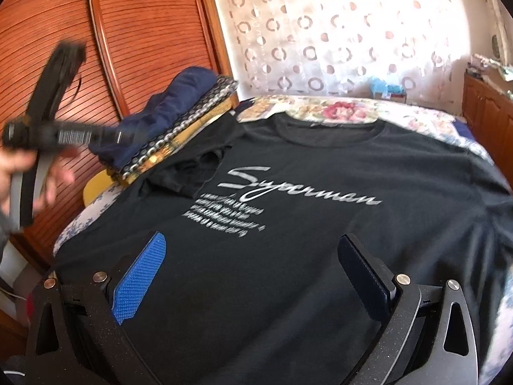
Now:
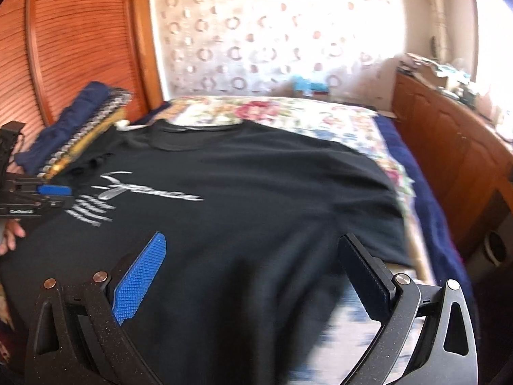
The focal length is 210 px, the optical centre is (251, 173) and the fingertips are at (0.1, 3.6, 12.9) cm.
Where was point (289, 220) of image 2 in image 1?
[459, 222]
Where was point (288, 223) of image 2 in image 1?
[460, 225]
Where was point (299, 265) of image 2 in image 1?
[481, 262]
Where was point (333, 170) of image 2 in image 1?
[475, 174]
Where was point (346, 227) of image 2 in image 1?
[497, 228]
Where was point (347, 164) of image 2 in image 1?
[484, 170]
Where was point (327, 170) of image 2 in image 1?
[472, 175]
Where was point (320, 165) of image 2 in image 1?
[466, 170]
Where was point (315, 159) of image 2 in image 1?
[462, 164]
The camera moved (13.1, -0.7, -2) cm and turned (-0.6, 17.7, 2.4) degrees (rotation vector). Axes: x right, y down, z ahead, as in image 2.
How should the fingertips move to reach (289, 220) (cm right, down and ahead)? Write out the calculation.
Match in image 1: (459, 222)
Lens distortion: too large to triangulate
Depth by eye ≈ 20.2 cm
Right of the camera ≈ 3.8 cm
Down from the camera ≈ 4.7 cm
From the fingertips = (right, down, depth) - fingertips = (3.8, 4.7, 20.2) - (0.1, 3.6, 12.9) = (3.7, 1.1, 7.3) cm
Would closing now pinch that exact spot? no
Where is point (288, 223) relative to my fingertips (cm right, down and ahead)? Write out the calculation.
Match in image 1: (460, 225)
Lens distortion: too large to triangulate
Depth by eye ≈ 19.9 cm
Right of the camera ≈ 3.6 cm
Down from the camera ≈ 4.9 cm
From the fingertips = (right, down, depth) - fingertips = (3.6, 4.9, 19.9) - (0.1, 3.6, 12.9) = (3.5, 1.3, 7.0) cm
Would closing now pinch that exact spot? no
